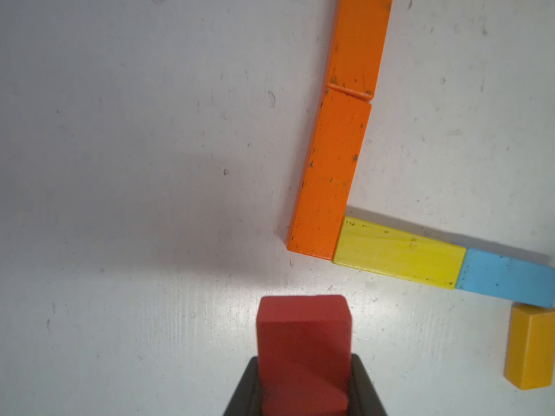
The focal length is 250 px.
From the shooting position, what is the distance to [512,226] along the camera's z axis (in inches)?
6.76

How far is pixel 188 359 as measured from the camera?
15.7cm

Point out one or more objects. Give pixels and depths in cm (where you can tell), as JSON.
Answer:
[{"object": "blue block", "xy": [508, 274], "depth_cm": 16.1}, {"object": "yellow block", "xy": [397, 252], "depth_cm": 15.2}, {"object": "orange block", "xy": [327, 172], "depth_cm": 14.3}, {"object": "amber block", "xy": [531, 347], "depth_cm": 17.0}, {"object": "red block", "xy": [303, 332]}]

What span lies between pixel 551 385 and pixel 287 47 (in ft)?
1.049

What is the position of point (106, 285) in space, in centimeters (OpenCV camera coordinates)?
(-10.3, 4.4, 14.9)

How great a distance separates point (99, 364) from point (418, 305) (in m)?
0.216

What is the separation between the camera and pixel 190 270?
0.154 meters

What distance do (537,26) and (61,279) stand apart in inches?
13.08

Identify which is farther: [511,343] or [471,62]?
[511,343]

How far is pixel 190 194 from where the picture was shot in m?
0.150

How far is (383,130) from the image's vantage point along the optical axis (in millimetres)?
157

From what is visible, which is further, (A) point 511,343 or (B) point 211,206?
(A) point 511,343

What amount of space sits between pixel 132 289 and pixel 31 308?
2.26 inches

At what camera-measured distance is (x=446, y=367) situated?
17.8 centimetres

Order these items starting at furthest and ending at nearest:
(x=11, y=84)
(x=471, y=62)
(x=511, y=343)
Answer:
(x=511, y=343)
(x=471, y=62)
(x=11, y=84)

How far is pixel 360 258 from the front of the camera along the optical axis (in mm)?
150

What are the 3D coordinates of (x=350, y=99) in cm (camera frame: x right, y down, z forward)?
(4.1, -5.7, 14.1)

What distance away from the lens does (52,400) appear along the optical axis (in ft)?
0.502
